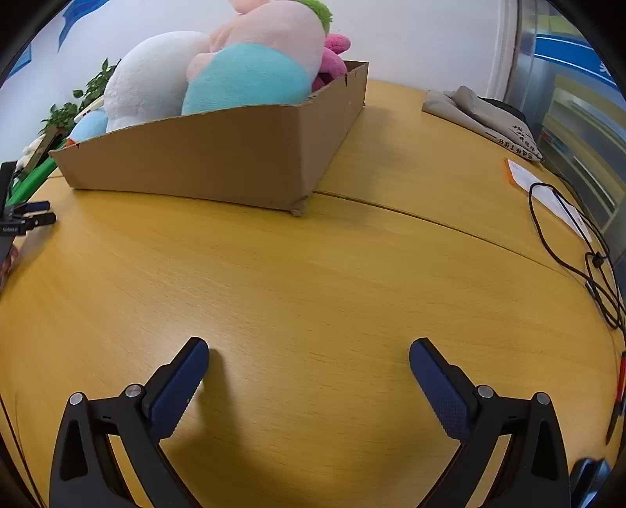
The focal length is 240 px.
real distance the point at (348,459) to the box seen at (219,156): 18.6cm.
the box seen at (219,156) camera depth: 14.0cm.
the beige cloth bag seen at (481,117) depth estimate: 35.3cm.
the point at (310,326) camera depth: 12.8cm.
